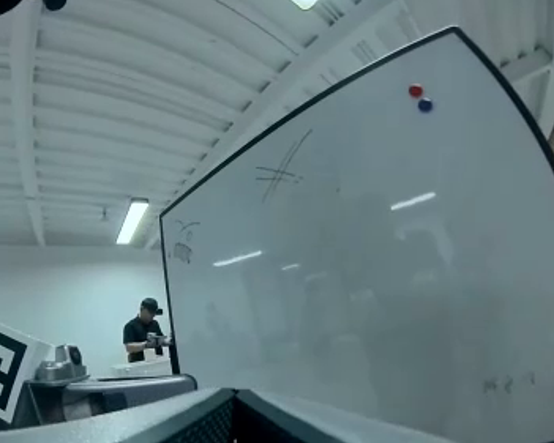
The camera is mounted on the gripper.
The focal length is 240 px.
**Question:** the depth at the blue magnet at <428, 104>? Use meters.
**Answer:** Roughly 0.476 m.

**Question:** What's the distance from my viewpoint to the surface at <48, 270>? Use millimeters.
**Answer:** Roughly 2458 mm.

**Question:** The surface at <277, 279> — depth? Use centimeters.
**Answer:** Roughly 60.1 cm.

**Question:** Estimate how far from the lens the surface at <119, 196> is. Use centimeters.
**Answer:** Roughly 259.0 cm.

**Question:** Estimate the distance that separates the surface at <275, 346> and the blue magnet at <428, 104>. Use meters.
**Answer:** Roughly 0.662 m.

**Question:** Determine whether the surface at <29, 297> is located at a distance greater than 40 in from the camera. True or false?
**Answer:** True.

